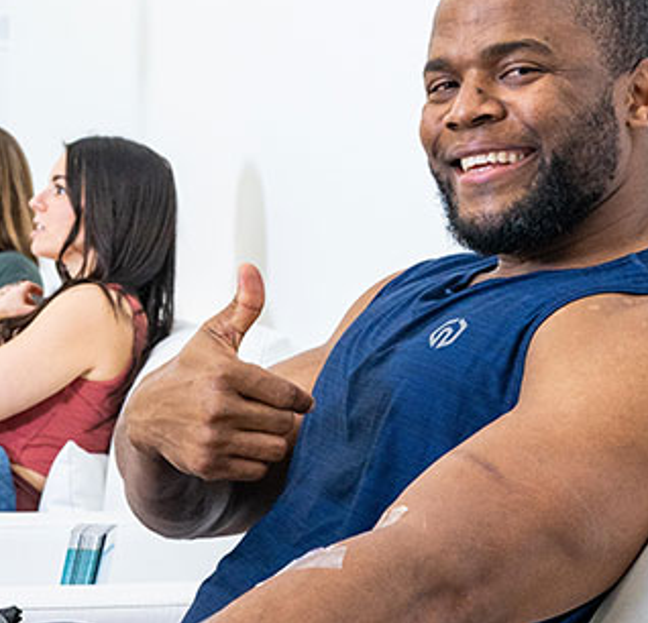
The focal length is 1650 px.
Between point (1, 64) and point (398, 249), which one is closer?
point (398, 249)

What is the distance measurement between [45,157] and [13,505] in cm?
251

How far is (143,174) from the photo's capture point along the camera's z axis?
2.64 m

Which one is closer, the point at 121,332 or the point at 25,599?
the point at 25,599

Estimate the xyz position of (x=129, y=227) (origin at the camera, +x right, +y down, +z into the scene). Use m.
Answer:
(-0.31, -0.13, 2.61)

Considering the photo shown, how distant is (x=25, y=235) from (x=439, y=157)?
2193 mm

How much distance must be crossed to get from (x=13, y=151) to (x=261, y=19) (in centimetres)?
96

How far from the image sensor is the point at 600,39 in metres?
1.35

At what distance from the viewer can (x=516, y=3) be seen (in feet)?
4.50

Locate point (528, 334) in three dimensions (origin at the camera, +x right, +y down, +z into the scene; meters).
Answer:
(0.16, 0.02, 1.26)

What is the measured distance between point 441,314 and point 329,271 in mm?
1047

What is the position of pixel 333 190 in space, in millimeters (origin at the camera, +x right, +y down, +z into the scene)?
(14, -179, 2430)

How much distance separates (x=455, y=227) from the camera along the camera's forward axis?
144cm

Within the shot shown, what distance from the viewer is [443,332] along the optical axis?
52.9 inches

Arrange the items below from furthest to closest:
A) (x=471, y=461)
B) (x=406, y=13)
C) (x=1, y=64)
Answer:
(x=1, y=64), (x=406, y=13), (x=471, y=461)

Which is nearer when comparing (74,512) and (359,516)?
(359,516)

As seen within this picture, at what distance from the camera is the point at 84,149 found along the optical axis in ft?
8.77

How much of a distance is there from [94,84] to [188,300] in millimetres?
1047

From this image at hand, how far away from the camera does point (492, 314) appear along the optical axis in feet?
4.30

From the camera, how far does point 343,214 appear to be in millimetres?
2387

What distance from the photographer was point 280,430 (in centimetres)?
129

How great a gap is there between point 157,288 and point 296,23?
477 mm

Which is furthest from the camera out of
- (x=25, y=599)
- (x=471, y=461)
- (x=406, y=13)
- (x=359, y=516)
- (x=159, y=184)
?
(x=159, y=184)
